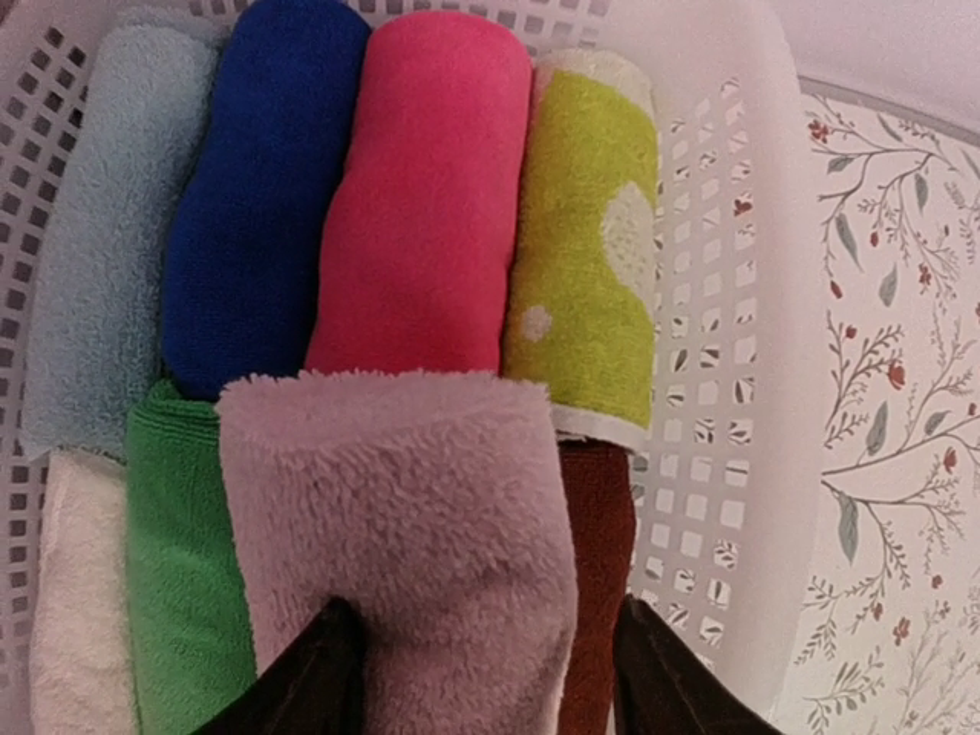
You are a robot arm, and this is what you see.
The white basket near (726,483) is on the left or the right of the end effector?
right
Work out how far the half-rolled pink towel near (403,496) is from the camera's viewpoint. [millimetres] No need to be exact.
74
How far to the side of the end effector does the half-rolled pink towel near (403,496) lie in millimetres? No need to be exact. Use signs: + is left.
12
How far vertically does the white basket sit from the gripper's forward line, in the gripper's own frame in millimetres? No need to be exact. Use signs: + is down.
-7
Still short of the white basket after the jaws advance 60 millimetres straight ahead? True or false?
false
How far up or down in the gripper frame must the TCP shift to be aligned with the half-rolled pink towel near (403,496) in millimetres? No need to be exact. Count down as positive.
-38
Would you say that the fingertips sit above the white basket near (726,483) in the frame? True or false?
false
